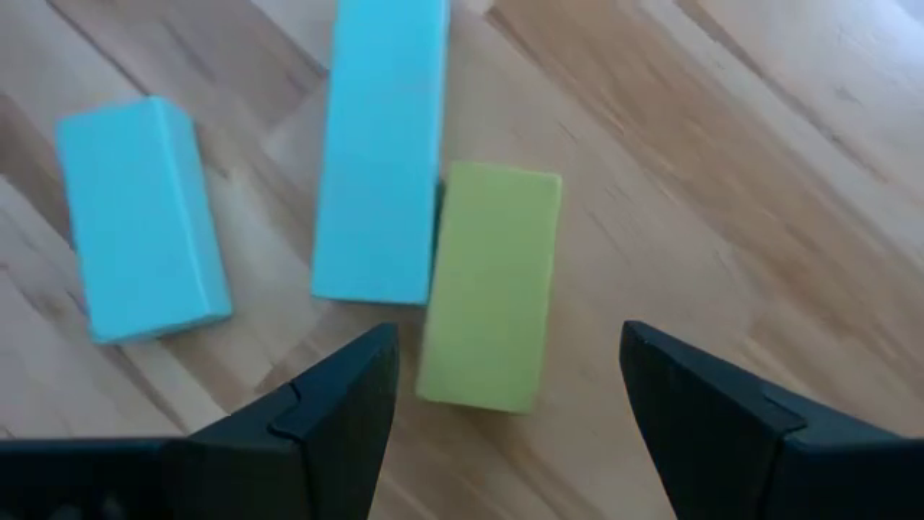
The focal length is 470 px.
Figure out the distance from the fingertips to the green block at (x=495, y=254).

Approximately 0.9 in.

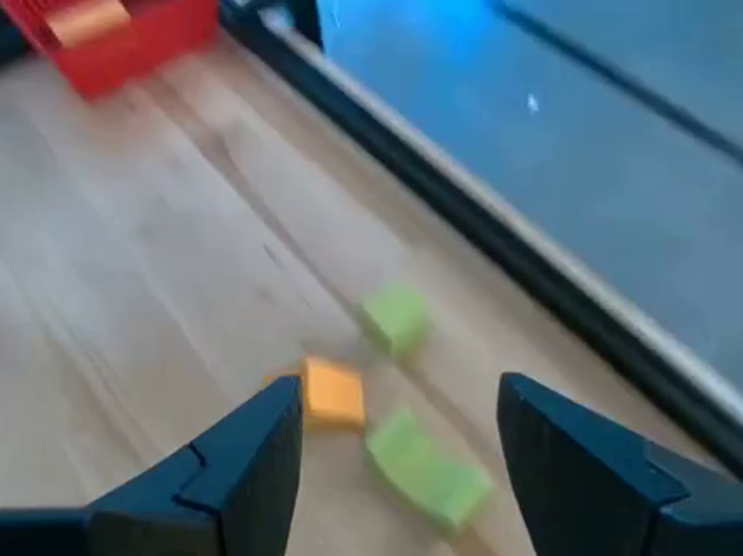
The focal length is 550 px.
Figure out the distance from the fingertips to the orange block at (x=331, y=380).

Approximately 7.8 in.

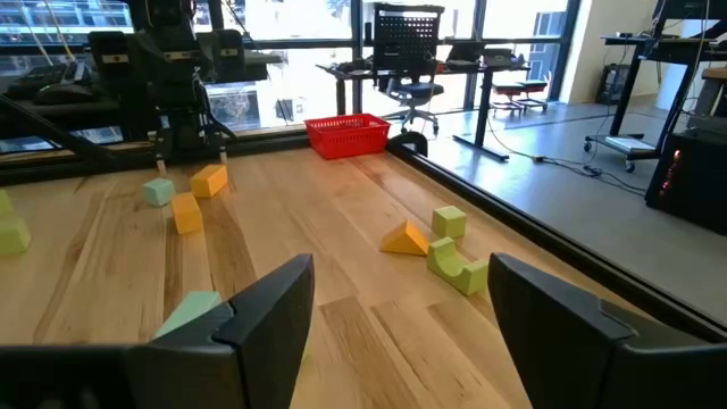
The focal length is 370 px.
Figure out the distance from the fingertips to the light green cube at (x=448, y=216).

Approximately 13.8 in.

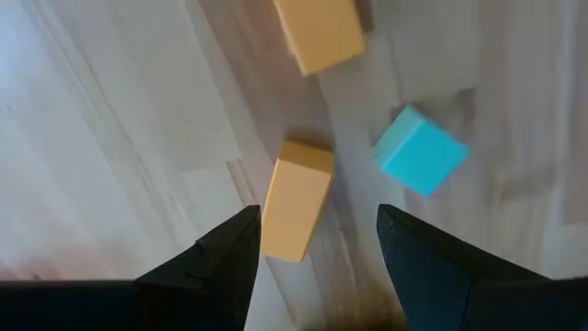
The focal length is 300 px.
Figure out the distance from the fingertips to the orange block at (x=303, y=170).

Approximately 1.6 in.

